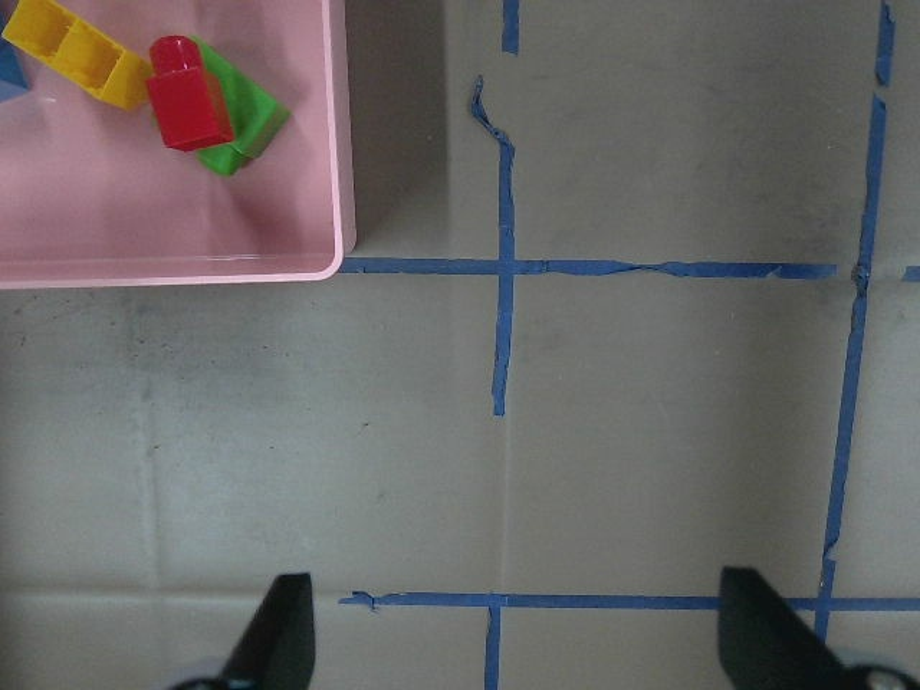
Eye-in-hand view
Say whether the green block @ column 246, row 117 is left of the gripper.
Yes
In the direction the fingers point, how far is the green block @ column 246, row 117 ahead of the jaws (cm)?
~25.8 centimetres
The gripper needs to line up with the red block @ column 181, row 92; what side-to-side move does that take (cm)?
16.7 centimetres left
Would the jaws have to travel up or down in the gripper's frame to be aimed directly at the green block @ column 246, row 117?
Up
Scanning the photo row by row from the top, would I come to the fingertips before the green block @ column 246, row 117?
No
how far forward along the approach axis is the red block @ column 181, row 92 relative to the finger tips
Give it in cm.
~22.7 centimetres
